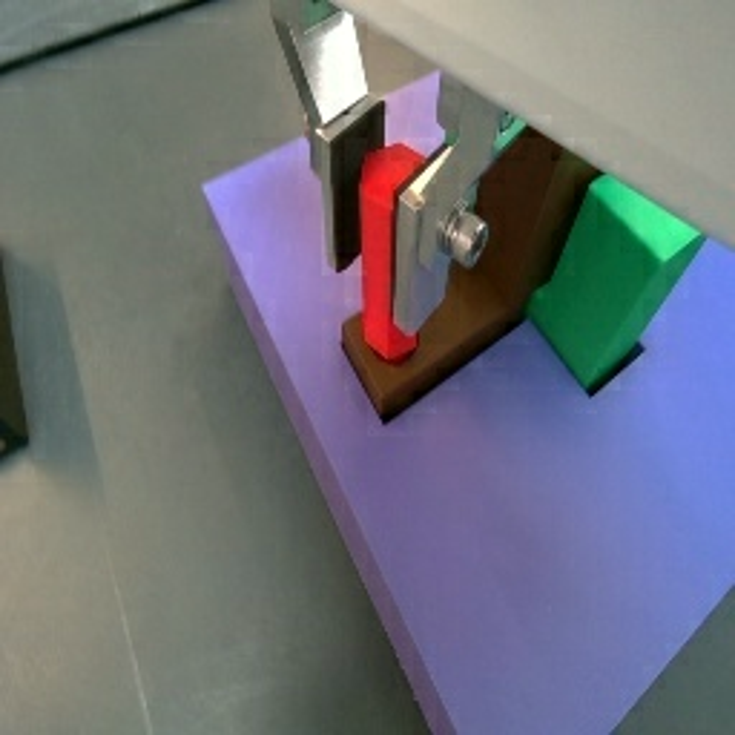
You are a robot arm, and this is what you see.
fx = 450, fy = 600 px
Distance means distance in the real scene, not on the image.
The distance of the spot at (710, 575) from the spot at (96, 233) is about 33.7 cm.
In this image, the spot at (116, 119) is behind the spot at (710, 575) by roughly 18.1 cm.
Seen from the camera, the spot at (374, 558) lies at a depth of 15.1 cm.
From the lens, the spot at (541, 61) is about 6.5 cm away.
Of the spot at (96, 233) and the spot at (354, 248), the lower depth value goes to the spot at (354, 248).
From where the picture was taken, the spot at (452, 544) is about 15.3 cm away.
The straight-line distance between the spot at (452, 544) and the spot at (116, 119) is 33.3 cm.
